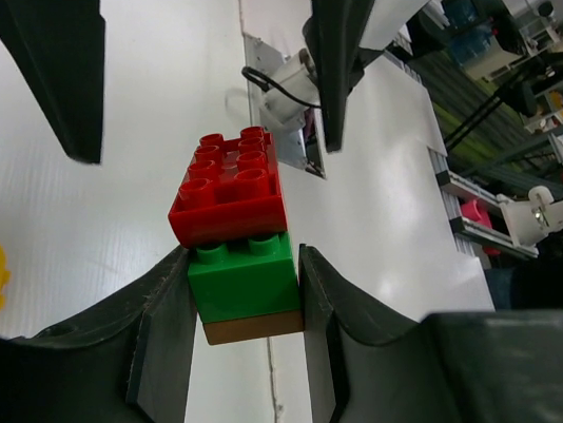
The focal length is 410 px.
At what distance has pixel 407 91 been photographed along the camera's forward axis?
0.962 metres

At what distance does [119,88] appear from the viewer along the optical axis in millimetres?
404

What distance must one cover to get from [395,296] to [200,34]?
449 mm

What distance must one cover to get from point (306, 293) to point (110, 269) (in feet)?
0.860

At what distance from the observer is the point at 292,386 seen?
3.1cm

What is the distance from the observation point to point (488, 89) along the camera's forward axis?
4.662 metres

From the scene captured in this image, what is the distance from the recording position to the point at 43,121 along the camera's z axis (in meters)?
0.337

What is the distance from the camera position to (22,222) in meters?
0.298

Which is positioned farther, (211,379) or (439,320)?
(211,379)

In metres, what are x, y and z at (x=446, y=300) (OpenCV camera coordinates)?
(0.279, 0.150, 0.709)

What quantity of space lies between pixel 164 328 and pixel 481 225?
0.925 m

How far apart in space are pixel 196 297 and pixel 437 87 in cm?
404.5

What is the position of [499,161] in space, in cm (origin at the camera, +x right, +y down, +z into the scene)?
(162.1, -37.0, 310.5)

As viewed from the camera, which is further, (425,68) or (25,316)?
(425,68)

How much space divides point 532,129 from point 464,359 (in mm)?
5441

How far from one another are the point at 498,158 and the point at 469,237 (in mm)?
2615

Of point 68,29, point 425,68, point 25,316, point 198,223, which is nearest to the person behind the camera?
point 198,223

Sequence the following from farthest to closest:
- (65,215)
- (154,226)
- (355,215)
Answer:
1. (355,215)
2. (154,226)
3. (65,215)

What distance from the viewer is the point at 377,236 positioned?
0.628 metres

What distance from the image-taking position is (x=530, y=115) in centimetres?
279.7

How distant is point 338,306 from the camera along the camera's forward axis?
8.4 cm

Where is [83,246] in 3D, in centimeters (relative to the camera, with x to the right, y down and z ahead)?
(-15.8, 2.8, 32.4)

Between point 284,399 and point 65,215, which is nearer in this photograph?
point 284,399
